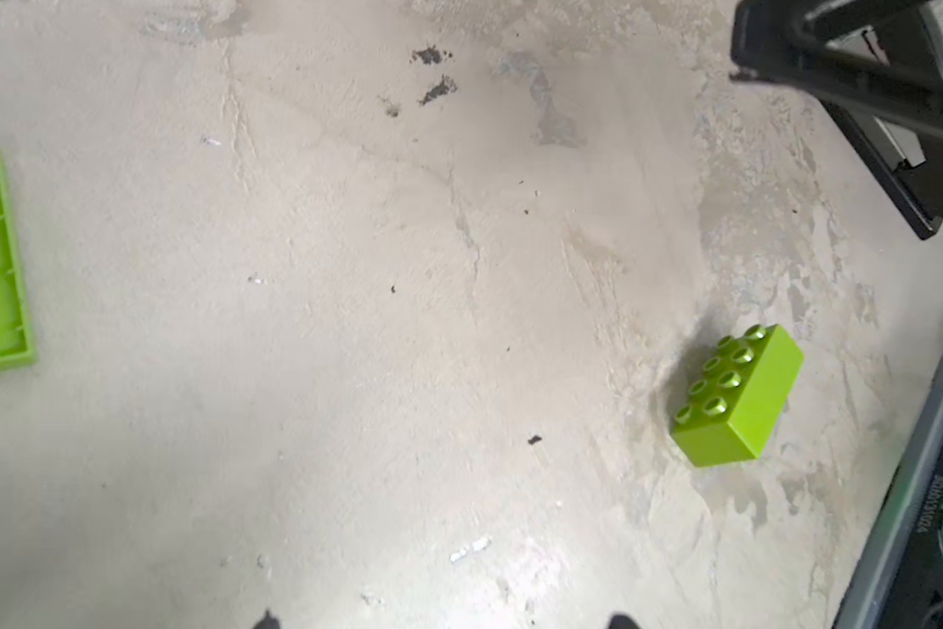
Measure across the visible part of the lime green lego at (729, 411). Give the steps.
Real span ~ 6.9 cm
Endpoints: (702, 466), (773, 325)
Span in the image = sqrt((773 - 702)**2 + (466 - 325)**2) = 158 px
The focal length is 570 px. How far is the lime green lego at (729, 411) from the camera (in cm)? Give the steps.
Distance from the camera = focal length * real span / span in the image = 570 * 6.9 / 158 = 24.9 cm
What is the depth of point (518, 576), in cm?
20.8
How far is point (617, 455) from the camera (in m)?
0.242
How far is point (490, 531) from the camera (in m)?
0.208
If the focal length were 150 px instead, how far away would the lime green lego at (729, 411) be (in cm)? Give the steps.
Distance from the camera = focal length * real span / span in the image = 150 * 6.9 / 158 = 6.6 cm
